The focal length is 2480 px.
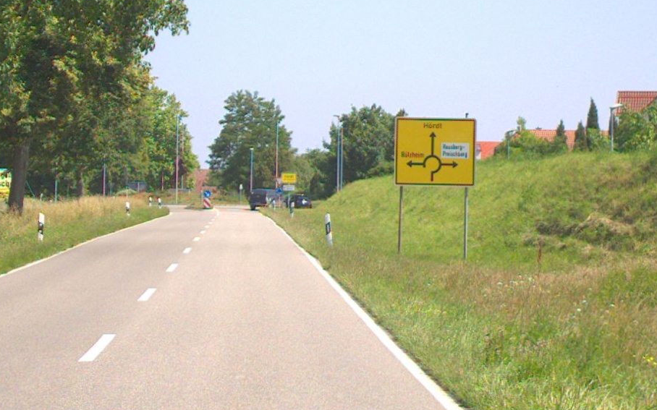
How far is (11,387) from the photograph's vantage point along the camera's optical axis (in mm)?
18597

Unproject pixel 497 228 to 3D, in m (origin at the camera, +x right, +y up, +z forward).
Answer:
(4.34, -0.60, 63.77)

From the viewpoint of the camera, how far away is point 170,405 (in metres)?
17.3

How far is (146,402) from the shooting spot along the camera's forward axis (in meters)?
17.4

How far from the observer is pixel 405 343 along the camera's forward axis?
82.7 ft

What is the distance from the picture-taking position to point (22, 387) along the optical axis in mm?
18696

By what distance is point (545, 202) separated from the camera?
2440 inches

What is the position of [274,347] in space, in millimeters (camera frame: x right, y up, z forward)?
(-523, -1374, 24003)

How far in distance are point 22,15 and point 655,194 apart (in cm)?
1501

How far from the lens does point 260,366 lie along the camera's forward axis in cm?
2103

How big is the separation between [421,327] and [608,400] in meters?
10.8

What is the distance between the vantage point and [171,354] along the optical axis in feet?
73.4

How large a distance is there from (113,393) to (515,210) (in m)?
46.1

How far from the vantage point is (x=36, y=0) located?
54.1 m

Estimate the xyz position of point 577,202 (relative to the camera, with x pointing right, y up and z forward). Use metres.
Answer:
(6.00, 0.06, 59.96)

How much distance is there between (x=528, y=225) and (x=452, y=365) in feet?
131
